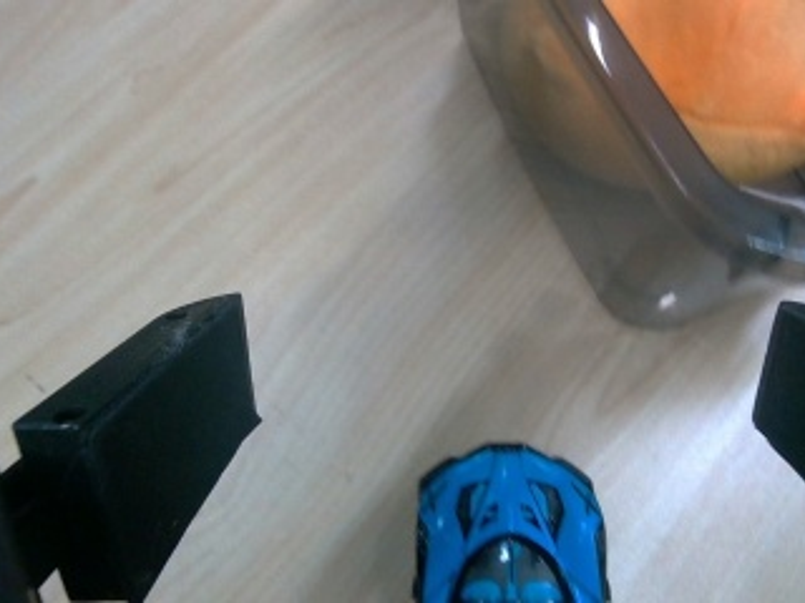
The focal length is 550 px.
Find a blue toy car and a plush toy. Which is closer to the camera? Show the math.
Blue toy car: pixel (509, 533), depth ≈ 18.9 cm
Plush toy: pixel (733, 54), depth ≈ 16.7 cm
Compare the depths: 16.7 < 18.9
Closer to the camera: plush toy
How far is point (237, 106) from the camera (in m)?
0.278
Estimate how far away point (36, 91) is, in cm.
28.6
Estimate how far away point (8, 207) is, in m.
0.265
